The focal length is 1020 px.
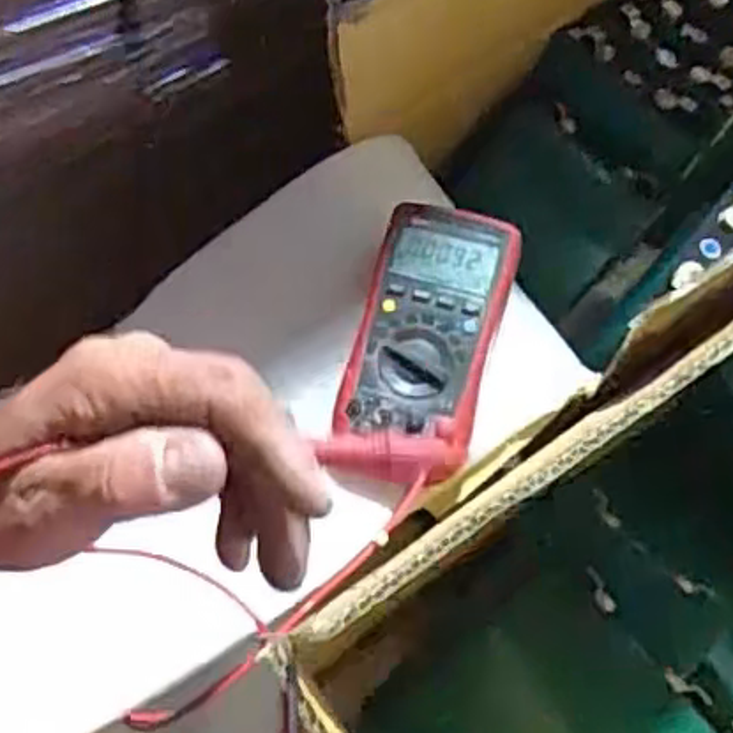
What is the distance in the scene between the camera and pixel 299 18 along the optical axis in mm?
755

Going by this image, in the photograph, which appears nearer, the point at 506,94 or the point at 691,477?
the point at 691,477

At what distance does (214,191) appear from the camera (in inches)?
34.62

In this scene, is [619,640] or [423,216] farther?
[619,640]

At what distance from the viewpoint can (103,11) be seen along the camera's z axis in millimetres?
697

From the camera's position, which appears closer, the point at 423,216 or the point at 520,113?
the point at 423,216

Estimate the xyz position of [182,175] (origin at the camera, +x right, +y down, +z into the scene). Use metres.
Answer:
(-0.159, -0.165, 0.862)

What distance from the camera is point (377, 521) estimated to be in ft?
2.064

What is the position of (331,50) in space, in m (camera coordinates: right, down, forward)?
(-0.023, -0.211, 0.665)

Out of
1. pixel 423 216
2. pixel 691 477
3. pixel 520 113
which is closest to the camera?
pixel 423 216

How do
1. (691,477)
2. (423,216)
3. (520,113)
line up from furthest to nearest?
(520,113), (691,477), (423,216)

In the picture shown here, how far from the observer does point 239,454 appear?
0.304 meters

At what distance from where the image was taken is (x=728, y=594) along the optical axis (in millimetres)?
762

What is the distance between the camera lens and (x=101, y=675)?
0.564 metres

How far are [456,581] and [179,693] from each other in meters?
0.290

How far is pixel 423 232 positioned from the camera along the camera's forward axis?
66.4 cm

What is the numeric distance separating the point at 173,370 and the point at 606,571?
1.764 ft

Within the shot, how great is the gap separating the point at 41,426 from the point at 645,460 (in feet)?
1.784

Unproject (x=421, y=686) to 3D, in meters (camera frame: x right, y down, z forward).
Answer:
(0.037, 0.234, 0.806)

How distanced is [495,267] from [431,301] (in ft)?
0.161

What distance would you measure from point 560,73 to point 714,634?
427mm

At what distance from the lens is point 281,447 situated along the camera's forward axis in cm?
29.9

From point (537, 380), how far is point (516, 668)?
21.6 cm
